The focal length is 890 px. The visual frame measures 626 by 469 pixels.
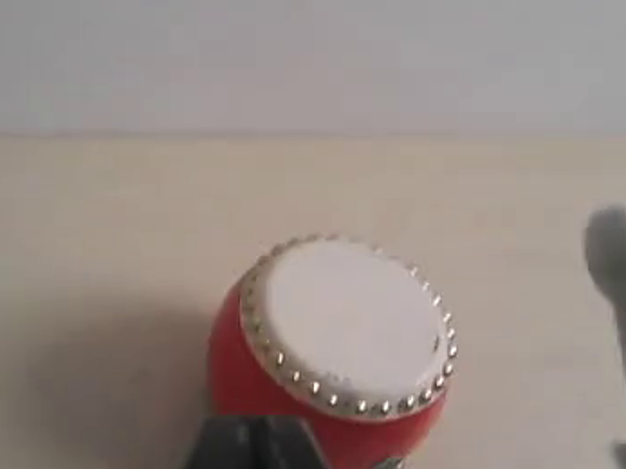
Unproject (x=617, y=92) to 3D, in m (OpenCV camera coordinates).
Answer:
(0.266, -0.124, 0.805)

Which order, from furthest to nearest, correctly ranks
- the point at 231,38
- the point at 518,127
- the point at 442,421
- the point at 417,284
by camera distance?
the point at 518,127, the point at 231,38, the point at 442,421, the point at 417,284

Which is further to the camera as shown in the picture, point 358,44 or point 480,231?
point 480,231

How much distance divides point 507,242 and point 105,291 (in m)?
0.325

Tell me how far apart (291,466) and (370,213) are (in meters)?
0.602

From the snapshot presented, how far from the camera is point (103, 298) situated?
0.571m

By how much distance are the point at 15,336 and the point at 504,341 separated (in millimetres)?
338

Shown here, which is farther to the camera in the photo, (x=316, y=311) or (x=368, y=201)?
(x=368, y=201)

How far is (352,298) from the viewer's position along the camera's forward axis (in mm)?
494

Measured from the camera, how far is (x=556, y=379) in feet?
2.089

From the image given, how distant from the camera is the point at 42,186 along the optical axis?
0.620 metres

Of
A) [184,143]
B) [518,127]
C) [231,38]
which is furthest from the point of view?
[518,127]

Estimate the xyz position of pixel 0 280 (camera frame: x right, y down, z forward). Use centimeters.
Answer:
(-20.0, 2.9, 55.7)

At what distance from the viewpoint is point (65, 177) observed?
0.631 metres

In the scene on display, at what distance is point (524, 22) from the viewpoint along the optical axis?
27.67 inches

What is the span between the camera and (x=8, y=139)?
0.641 metres

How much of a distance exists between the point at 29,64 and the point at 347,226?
25.9 cm

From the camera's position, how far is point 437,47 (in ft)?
2.289

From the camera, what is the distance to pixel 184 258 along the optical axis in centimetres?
61.4

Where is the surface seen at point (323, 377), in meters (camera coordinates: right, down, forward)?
(0.005, 0.073, 0.452)

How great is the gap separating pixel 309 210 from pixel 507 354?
17.9 centimetres

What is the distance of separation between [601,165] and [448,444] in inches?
14.25

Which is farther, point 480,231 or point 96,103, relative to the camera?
point 480,231
